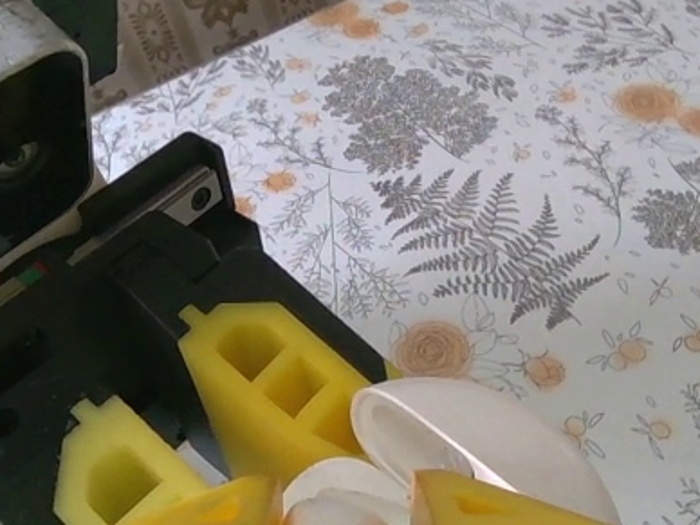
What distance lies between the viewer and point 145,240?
137 millimetres

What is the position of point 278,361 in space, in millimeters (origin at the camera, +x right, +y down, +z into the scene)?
(-13, 18, 131)

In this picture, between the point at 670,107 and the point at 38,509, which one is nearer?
the point at 38,509

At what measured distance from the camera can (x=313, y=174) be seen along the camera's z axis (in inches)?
18.93

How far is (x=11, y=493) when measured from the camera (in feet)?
0.380

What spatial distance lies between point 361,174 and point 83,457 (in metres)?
0.370

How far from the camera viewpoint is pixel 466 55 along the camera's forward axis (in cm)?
54.0

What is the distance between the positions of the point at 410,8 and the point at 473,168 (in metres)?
0.216

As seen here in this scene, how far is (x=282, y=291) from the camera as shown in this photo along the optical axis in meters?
0.137

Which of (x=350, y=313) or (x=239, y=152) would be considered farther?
(x=239, y=152)

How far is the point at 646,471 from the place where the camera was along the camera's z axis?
31.3 cm

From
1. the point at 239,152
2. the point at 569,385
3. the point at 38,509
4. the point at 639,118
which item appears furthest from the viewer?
the point at 239,152

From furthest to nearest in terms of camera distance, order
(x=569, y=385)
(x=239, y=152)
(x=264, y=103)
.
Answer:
(x=264, y=103), (x=239, y=152), (x=569, y=385)

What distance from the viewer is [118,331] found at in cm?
13.8

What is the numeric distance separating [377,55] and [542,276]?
257 mm

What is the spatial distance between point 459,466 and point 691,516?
0.249 metres

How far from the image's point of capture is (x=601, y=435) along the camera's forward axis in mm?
328

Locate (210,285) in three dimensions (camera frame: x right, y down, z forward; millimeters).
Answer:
(-27, 4, 134)

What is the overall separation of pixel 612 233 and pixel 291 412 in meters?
0.319

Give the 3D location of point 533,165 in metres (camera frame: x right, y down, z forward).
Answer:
(0.117, -0.062, 0.450)

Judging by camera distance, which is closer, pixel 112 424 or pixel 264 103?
pixel 112 424

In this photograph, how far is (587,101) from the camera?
480 mm

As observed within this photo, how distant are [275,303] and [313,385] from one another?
0.055ft
